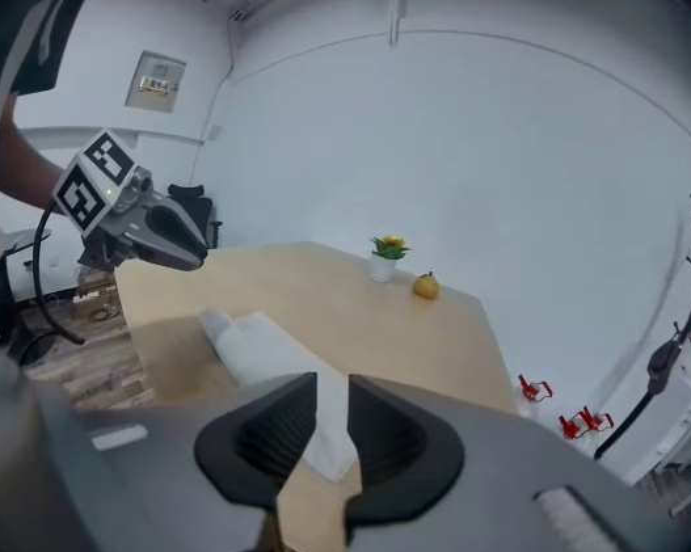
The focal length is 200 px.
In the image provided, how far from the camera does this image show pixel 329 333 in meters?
0.384

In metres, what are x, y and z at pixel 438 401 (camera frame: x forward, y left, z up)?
(0.072, -0.040, -0.053)

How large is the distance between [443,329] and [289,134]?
57.79 inches

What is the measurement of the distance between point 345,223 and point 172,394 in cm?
106.9

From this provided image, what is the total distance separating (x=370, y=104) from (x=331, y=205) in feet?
2.063

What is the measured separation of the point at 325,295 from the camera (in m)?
0.545

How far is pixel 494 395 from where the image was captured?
0.289m

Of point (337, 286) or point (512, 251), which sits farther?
point (512, 251)

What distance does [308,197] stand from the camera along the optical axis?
1.197m

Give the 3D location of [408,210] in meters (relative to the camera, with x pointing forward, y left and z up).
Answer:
(0.946, -0.316, 0.327)

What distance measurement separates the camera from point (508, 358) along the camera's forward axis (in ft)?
2.711

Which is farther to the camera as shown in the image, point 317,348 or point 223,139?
point 223,139

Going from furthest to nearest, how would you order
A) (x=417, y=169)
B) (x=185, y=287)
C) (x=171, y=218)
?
1. (x=417, y=169)
2. (x=185, y=287)
3. (x=171, y=218)

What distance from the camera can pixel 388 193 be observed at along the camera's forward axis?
0.972 meters

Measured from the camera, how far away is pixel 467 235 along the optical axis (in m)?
0.841

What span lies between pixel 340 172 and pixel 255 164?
803 millimetres

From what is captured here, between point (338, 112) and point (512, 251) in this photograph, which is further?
point (338, 112)

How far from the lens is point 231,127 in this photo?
1.442m

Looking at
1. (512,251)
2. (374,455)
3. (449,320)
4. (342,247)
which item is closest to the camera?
(374,455)

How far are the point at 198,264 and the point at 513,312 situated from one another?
1168 millimetres

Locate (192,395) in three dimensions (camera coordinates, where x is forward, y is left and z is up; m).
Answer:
(0.182, 0.187, -0.147)

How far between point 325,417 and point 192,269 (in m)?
0.252

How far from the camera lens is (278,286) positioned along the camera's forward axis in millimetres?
531
